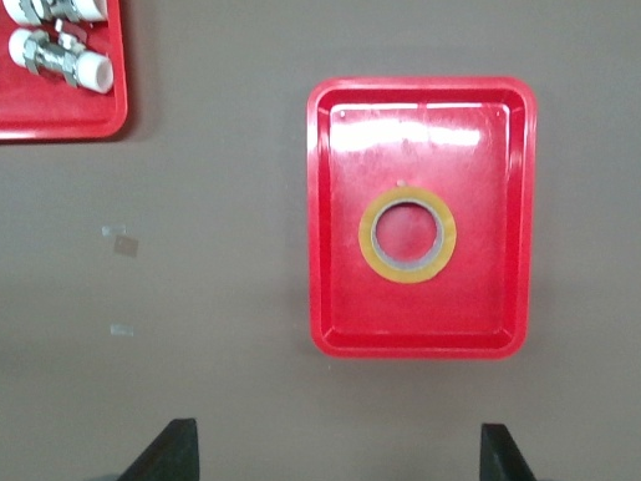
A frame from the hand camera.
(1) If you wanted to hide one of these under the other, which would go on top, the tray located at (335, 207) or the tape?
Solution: the tray
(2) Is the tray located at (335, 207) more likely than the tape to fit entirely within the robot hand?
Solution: no
